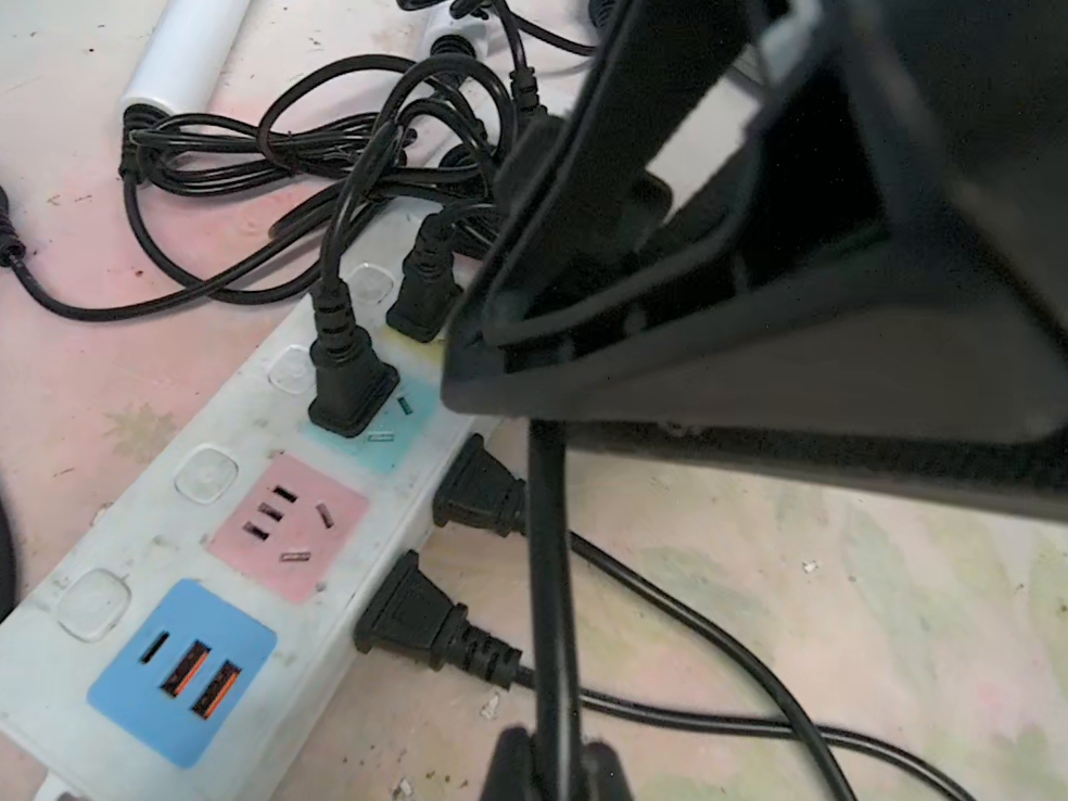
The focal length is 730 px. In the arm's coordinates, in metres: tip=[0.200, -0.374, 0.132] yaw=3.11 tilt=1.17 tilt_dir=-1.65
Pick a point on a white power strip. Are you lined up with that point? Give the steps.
White power strip: pixel (160, 672)
Spot straight below the gripper: (538, 737)
Gap right in the image ≈ -0.084 m
Gap up in the image ≈ 0.032 m
Image right, in the arm's axes = (cos(yaw), sin(yaw)) = (cos(3.11), sin(3.11)) = (-1.000, 0.032)
Image up, in the arm's axes = (-sin(yaw), cos(yaw)) = (-0.032, -1.000)
Move = gap right · image right + gap up · image up = -0.084 · (-1.000, 0.032) + 0.032 · (-0.032, -1.000) = (0.083, -0.035) m
Target = tip + move = (0.200, -0.374) + (0.083, -0.035) = (0.283, -0.409) m
Distance to move = √(0.083² + (-0.035)²) = 0.090 m
Lined up (within 0.02 m)? 0.090 ≥ 0.02, so no
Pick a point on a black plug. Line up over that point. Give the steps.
Black plug: pixel (412, 622)
Spot straight below the gripper: (538, 737)
Gap right in the image ≈ -0.025 m
Gap up in the image ≈ 0.048 m
Image right, in the arm's axes = (cos(yaw), sin(yaw)) = (cos(3.11), sin(3.11)) = (-1.000, 0.032)
Image up, in the arm's axes = (-sin(yaw), cos(yaw)) = (-0.032, -1.000)
Move = gap right · image right + gap up · image up = -0.025 · (-1.000, 0.032) + 0.048 · (-0.032, -1.000) = (0.023, -0.049) m
Target = tip + move = (0.200, -0.374) + (0.023, -0.049) = (0.223, -0.423) m
Distance to move = √(0.023² + (-0.049)²) = 0.054 m
Lined up before moving (within 0.02 m)? 0.054 ≥ 0.02, so no
